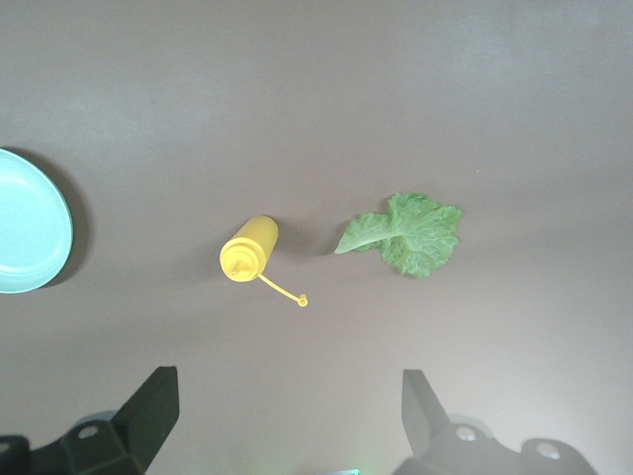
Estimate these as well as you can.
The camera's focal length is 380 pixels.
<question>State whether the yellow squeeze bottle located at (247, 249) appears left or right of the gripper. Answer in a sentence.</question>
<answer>The answer is left.</answer>
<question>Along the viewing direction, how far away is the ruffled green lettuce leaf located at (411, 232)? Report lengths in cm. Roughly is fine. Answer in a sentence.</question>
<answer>The ruffled green lettuce leaf located at (411, 232) sits about 51 cm away.</answer>
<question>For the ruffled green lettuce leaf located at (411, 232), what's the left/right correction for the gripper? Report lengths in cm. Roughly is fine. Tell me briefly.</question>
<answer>Something like 14 cm to the right.</answer>
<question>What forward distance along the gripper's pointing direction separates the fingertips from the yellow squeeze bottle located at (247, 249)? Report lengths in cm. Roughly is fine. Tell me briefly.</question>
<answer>Close to 22 cm.</answer>
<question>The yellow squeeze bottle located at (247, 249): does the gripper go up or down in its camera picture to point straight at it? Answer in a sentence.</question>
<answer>Shift up.</answer>
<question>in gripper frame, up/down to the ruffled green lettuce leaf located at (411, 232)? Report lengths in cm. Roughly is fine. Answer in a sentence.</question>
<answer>Moving 3 cm up aligns it.</answer>
